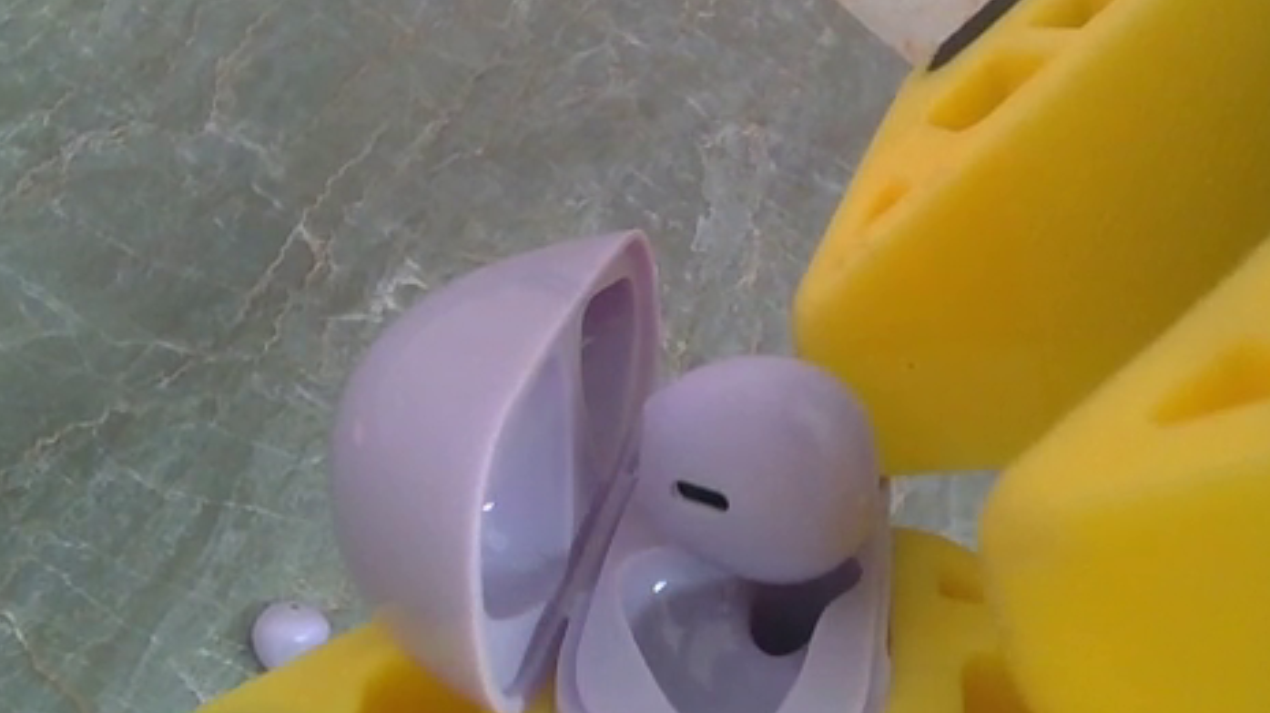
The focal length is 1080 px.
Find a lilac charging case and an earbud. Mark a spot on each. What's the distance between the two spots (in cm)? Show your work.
Lilac charging case: pixel (498, 547), depth ≈ 6.2 cm
Earbud: pixel (760, 465), depth ≈ 7.1 cm
Difference in the image plane ≈ 1.6 cm
Depth difference = 7.1 - 6.2 = 0.9 cm
Distance = √(difference in the image plane² + depth difference²) = √(1.6² + 0.9²) = 1.8 cm
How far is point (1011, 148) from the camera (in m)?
0.084
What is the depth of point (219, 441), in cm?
25.9
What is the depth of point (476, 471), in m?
0.059
